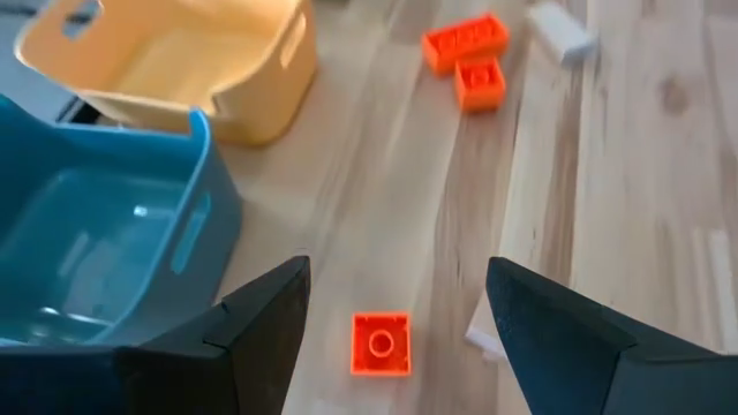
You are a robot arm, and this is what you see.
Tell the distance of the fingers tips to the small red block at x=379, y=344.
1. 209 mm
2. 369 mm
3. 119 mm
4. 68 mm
3
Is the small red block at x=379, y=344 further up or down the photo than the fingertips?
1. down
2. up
1
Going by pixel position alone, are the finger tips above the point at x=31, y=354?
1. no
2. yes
2
